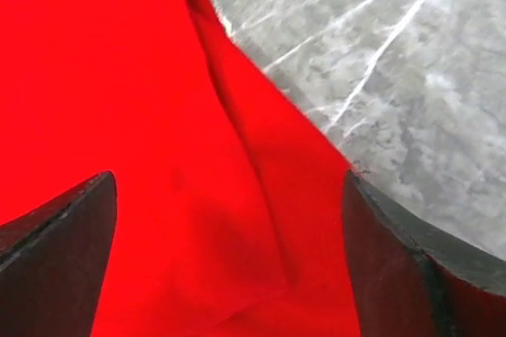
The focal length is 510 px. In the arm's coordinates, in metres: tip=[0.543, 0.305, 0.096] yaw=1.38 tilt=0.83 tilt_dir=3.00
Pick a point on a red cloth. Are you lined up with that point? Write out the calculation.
Red cloth: pixel (35, 47)
Where the gripper would land if it went straight down: (240, 160)
Gap right in the picture ~ -0.085 m
Gap up in the picture ~ 0.047 m
Picture right, in the arm's axes = (cos(yaw), sin(yaw)) = (cos(1.38), sin(1.38)) = (0.190, 0.982)
Picture up, in the arm's axes = (-sin(yaw), cos(yaw)) = (-0.982, 0.190)
Move = gap right * picture right + gap up * picture up = -0.085 * (0.190, 0.982) + 0.047 * (-0.982, 0.190) = (-0.062, -0.075) m
New position = tip + move = (0.543, 0.305) + (-0.062, -0.075) = (0.481, 0.230) m
Length of the move = sqrt((-0.062)**2 + (-0.075)**2) = 0.097 m
Lined up (within 0.02 m)? 0.097 >= 0.02, so no
